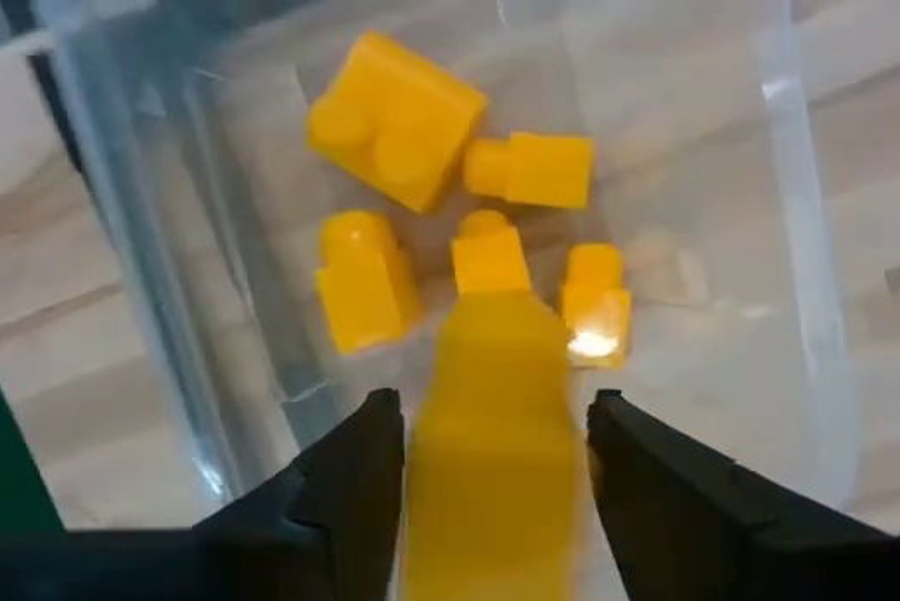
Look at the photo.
Q: Suppose someone mistakenly exchanged the positions of the small orange block seen at (597, 302) and the yellow plastic block seen at (397, 113). Would the small orange block seen at (597, 302) end up on the right or left of the yellow plastic block seen at (397, 113) from this camera's view?
A: Left
Q: If things can only be pushed leftward in the camera's view, which of the yellow plastic block seen at (397, 113) or the small orange block seen at (597, 302) should be pushed to widen the gap between them?
A: The yellow plastic block
